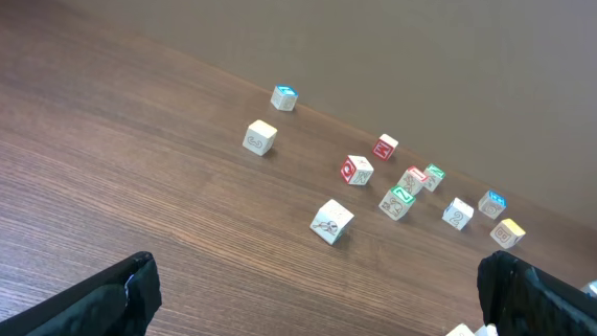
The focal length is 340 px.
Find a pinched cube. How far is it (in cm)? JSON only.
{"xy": [358, 169], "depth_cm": 45.0}
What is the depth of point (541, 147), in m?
0.623
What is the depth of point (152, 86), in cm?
46.1
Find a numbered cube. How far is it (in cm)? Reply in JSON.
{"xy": [329, 225], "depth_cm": 34.7}
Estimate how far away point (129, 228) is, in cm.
27.1
